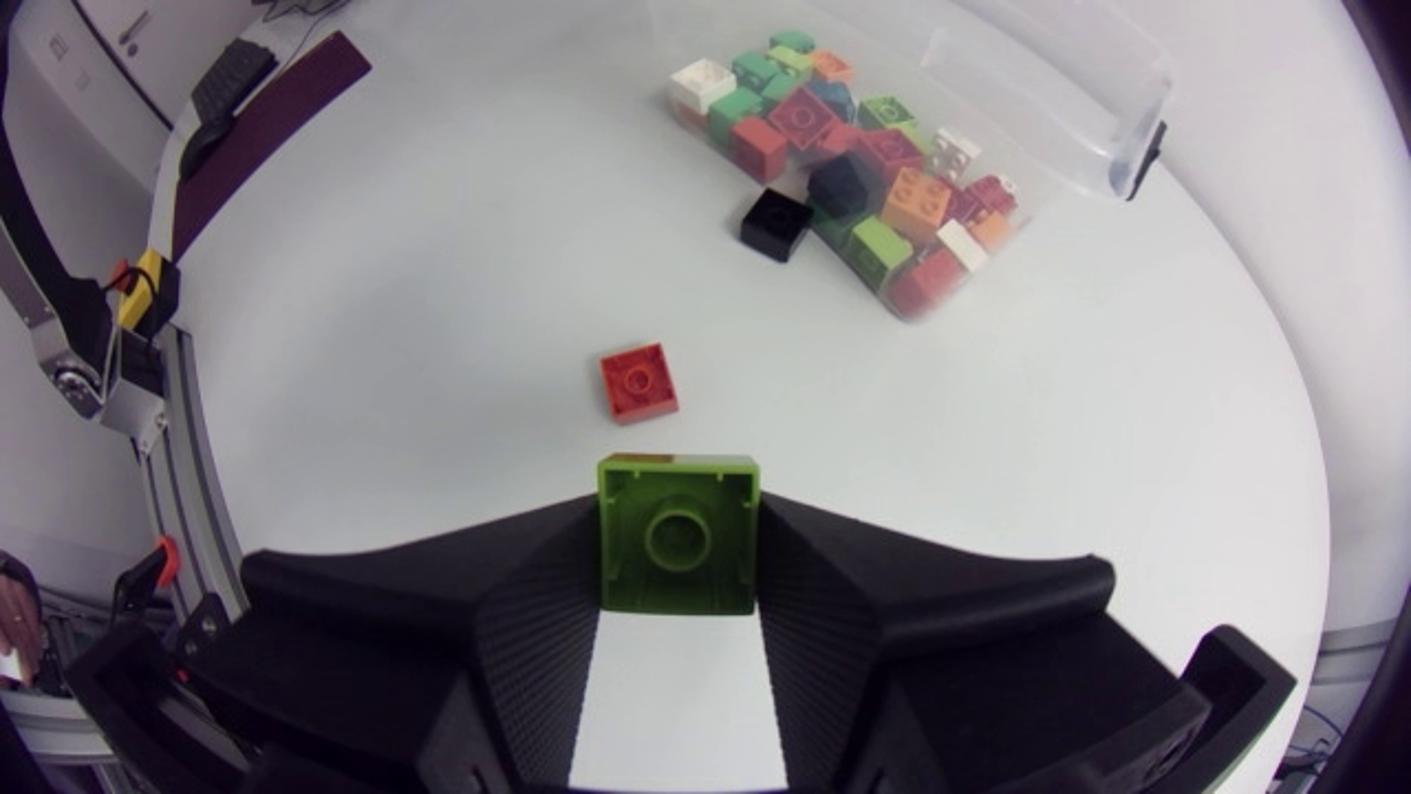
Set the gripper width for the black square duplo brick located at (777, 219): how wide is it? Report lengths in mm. Looks like 33 mm.
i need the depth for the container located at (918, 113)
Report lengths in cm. The camera is 15.5 cm from the container located at (918, 113).
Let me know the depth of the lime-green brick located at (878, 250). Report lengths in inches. The lime-green brick located at (878, 250) sits about 9.6 in away.
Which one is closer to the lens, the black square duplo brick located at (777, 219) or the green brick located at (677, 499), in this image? It's the green brick.
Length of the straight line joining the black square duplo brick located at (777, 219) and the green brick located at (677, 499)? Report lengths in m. My estimate is 0.219 m.
